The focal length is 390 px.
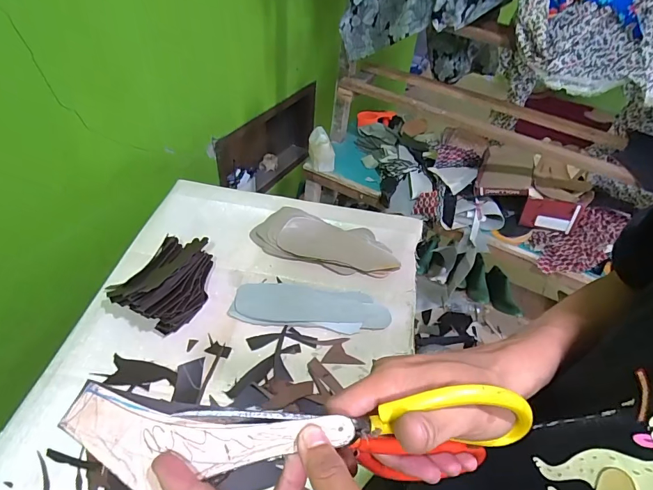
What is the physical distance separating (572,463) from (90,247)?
1.20m

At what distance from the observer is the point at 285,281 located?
793mm

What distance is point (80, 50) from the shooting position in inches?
50.06

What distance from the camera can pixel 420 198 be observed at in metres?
1.12

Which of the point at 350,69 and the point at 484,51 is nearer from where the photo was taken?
the point at 484,51

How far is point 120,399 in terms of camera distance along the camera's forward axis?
21.9 cm

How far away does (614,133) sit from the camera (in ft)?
3.58

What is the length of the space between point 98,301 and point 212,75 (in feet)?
3.39

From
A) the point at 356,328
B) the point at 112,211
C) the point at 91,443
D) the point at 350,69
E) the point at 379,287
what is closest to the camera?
the point at 91,443

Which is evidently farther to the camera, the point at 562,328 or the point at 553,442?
the point at 562,328

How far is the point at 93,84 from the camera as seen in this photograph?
139.0 cm

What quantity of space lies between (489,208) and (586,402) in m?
0.95

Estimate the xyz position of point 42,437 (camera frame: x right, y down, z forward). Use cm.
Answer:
(-40.2, 27.2, 55.2)

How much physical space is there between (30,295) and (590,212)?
61.11 inches

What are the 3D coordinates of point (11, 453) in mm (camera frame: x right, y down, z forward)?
(-433, 287, 537)

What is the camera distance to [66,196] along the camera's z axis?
0.99m

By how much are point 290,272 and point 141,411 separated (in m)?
0.59

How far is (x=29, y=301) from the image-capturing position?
105.6 cm

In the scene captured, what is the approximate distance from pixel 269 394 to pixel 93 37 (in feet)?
4.20

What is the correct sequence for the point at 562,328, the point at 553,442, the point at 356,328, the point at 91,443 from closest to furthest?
the point at 91,443 < the point at 553,442 < the point at 562,328 < the point at 356,328

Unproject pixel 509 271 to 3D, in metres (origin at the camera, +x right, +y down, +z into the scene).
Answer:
(0.669, 0.096, 1.429)

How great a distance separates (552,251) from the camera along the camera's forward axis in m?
1.05

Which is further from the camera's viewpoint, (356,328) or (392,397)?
(356,328)
